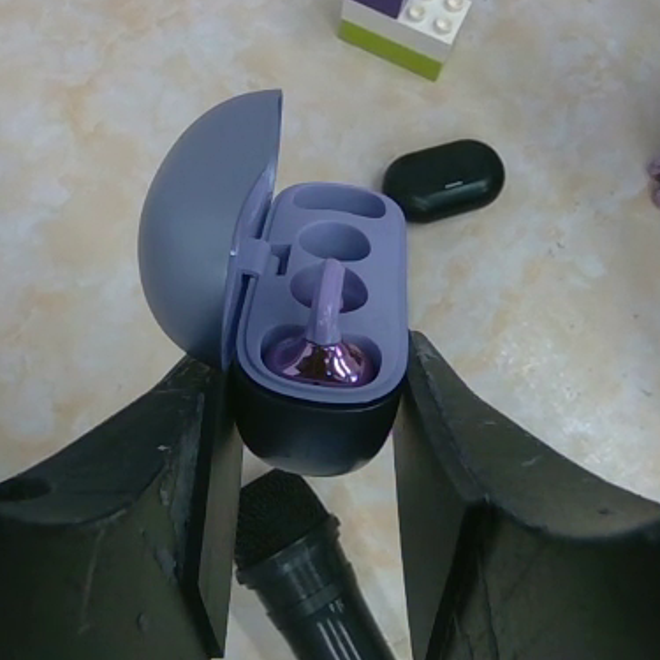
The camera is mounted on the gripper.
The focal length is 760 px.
1. How wide should I open the fingers to get around the lilac charging case? A rough figure will do.
6 cm
2. which is deeper the lilac charging case or the black microphone
The black microphone
